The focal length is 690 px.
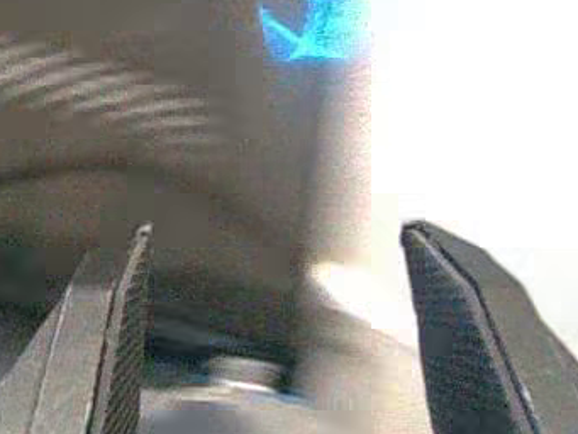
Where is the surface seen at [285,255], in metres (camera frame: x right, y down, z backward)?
(-0.003, 0.019, -0.362)

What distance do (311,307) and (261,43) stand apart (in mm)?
138

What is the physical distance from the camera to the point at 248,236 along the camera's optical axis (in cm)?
36.3

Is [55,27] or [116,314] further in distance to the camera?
[55,27]

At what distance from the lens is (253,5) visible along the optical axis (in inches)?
13.67

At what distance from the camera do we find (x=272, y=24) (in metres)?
0.348

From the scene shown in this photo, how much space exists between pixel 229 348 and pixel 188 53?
6.13 inches

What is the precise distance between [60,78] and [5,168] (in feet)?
0.209

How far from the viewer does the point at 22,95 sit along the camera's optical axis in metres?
0.372

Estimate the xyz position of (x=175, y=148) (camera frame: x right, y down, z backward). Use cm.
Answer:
(-6.1, -3.7, -36.5)

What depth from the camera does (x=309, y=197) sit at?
35.9cm

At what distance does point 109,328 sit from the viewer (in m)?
0.084

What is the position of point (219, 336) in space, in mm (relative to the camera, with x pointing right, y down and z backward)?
(-37, 62, -363)

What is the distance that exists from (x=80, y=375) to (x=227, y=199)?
0.286m

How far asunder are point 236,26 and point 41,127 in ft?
0.415

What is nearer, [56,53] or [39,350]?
[39,350]

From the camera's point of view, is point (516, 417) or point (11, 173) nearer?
point (516, 417)

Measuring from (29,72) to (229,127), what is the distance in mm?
120

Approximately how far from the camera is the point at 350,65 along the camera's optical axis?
0.352 meters

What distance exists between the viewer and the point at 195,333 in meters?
0.363

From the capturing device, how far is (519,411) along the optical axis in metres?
0.078
